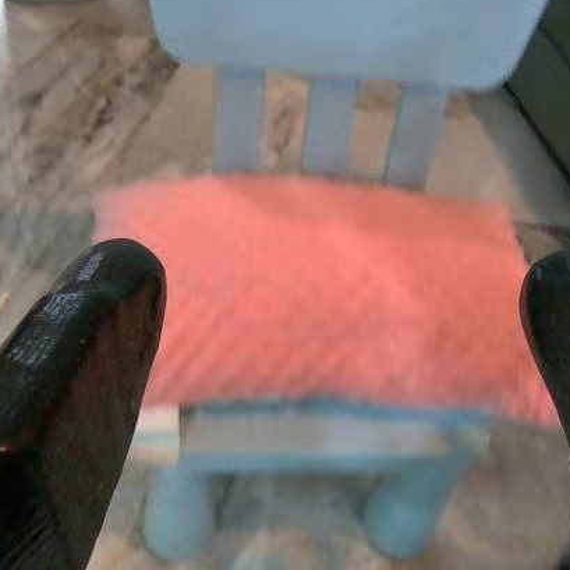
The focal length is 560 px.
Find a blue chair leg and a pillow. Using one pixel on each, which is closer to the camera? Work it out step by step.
Blue chair leg: pixel (179, 517), depth ~ 56.9 cm
Pillow: pixel (315, 287), depth ~ 45.3 cm
Compare the depths: 45.3 < 56.9
Answer: pillow
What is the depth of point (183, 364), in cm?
42.0
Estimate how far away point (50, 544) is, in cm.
6.4
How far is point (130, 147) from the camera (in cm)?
106.8
